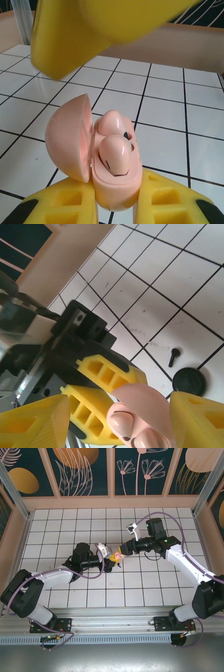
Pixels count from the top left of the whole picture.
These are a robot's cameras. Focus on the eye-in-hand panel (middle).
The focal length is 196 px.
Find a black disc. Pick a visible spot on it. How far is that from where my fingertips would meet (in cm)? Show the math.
Where the fingertips would meet: pixel (118, 403), depth: about 9.3 cm
Black disc: pixel (188, 381), depth: about 28.3 cm
Forward = object depth - fingertip depth = 28.3 - 9.3 = 19.0 cm
Right of the fingertips: about 10.6 cm
Down from the fingertips: about 3.9 cm
Total distance = sqrt(forward^2 + right^2 + down^2) = sqrt(19.0^2 + 10.6^2 + 3.9^2) = 22.1 cm
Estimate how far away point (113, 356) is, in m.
0.145
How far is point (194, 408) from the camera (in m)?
0.071
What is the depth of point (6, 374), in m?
0.111
